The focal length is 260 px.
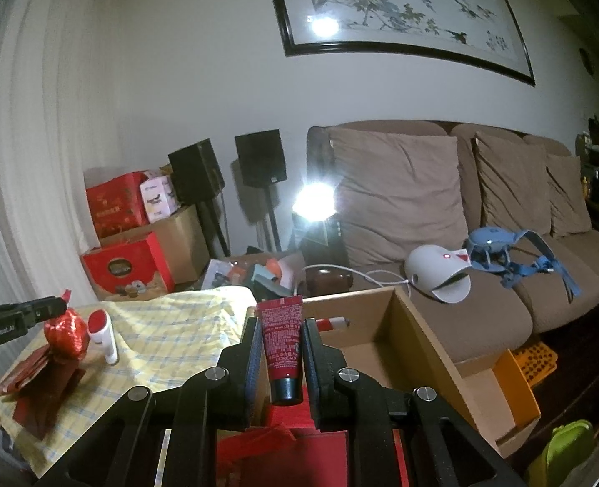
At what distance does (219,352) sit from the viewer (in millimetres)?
337

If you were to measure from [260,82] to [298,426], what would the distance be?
1.28 metres

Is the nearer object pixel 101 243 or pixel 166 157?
pixel 101 243

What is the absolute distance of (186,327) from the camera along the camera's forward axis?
40.4cm

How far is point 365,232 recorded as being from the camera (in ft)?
2.89

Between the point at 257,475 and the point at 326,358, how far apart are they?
151mm

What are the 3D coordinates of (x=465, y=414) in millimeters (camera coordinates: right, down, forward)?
(167, 160, 168)

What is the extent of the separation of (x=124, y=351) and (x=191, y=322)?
0.447ft

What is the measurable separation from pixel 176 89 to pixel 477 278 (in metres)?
1.53

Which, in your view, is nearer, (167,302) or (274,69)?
(167,302)

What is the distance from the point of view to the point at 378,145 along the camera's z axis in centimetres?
91.8

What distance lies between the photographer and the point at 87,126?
0.77m

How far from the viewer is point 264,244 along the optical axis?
1.34 m

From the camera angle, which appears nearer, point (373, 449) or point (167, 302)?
point (373, 449)

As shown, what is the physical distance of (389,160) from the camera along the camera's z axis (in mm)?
906

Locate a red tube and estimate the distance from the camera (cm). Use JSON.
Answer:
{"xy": [282, 344], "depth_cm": 11.7}

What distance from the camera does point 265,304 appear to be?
5.46 inches

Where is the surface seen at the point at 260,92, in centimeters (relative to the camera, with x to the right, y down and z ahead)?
(-17.4, -72.2, 106.4)
